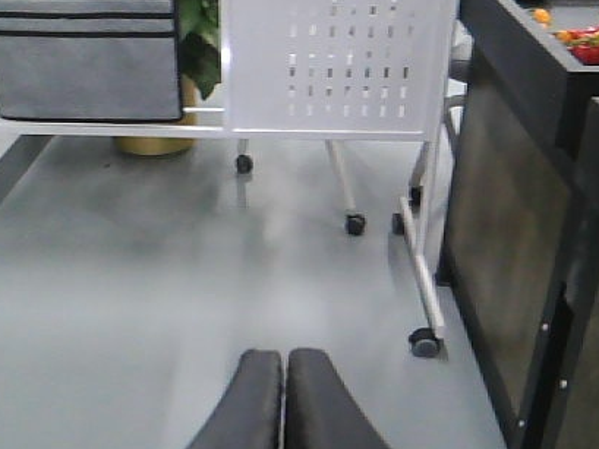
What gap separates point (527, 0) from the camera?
1.476 m

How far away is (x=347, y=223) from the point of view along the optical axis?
79.42 inches

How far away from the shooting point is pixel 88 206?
2123mm

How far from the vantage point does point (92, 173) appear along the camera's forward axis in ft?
7.604

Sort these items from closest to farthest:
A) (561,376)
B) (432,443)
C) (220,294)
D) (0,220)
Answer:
(561,376)
(432,443)
(220,294)
(0,220)

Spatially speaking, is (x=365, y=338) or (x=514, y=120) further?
(x=365, y=338)

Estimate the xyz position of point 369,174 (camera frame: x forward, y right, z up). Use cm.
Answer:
(237.8, 23.0, 16.2)

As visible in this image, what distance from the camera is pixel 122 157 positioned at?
7.984ft

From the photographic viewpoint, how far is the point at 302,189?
2.263m

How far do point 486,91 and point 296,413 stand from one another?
140.5 centimetres

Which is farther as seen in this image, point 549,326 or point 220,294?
point 220,294

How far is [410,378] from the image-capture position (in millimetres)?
1507

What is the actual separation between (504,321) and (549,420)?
305mm

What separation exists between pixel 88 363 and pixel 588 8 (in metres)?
1.237

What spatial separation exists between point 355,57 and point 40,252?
0.980m

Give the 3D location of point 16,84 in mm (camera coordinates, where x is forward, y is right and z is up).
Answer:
(1533, -599, 298)

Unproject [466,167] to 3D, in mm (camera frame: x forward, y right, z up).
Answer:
(1566, 357, 122)

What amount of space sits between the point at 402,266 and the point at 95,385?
2.693 ft

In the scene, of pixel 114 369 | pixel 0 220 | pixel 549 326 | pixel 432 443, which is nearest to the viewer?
pixel 549 326

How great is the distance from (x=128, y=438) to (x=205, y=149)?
133.8 cm

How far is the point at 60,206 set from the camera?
2120 millimetres

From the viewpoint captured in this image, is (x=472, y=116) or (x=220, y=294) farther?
(x=220, y=294)

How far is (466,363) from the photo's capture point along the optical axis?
5.087 ft
